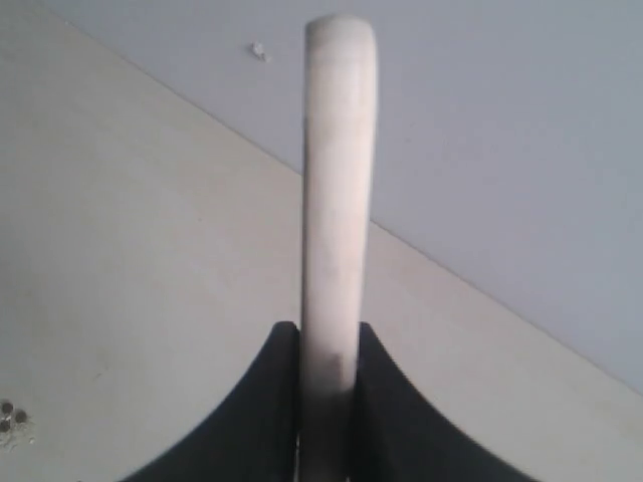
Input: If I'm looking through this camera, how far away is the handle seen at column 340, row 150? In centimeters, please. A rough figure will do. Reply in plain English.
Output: Relative to the camera, the handle seen at column 340, row 150 sits at a depth of 8 cm.
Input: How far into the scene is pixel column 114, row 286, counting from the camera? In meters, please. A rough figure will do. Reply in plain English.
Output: The estimated depth of pixel column 114, row 286 from the camera is 0.45 m.
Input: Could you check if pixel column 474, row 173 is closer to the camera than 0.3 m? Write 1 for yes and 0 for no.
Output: 0
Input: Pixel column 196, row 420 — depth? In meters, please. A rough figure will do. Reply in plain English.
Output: Relative to the camera, pixel column 196, row 420 sits at a depth of 0.39 m.
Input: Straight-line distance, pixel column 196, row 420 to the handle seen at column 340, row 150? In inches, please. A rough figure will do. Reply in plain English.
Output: Straight-line distance, pixel column 196, row 420 to the handle seen at column 340, row 150: 15 in.
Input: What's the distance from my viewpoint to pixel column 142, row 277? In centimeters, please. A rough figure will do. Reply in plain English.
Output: The camera is separated from pixel column 142, row 277 by 46 cm.
